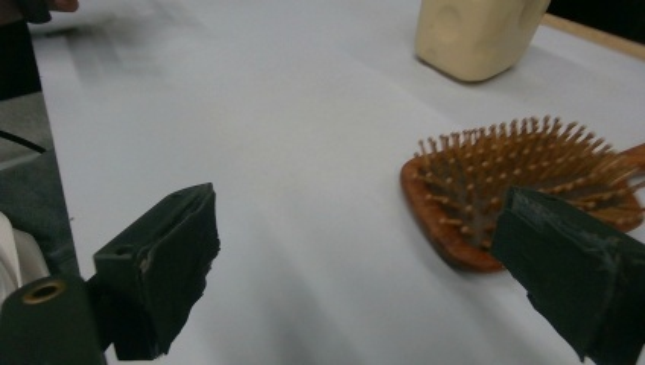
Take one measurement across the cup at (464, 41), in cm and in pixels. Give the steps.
Actual span ~ 9.9 cm
Opposite edges: (416, 41), (530, 41)
Span in pixels = 530 - 416 = 114 px
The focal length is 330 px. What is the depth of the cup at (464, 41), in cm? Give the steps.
Depth = focal length * actual span / span in pixels = 330 * 9.9 / 114 = 28.7 cm
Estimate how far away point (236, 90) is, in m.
0.293
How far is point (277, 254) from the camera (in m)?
0.183
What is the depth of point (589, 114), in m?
0.269
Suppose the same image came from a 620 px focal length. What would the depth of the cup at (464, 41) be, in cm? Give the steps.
Depth = focal length * actual span / span in pixels = 620 * 9.9 / 114 = 53.8 cm
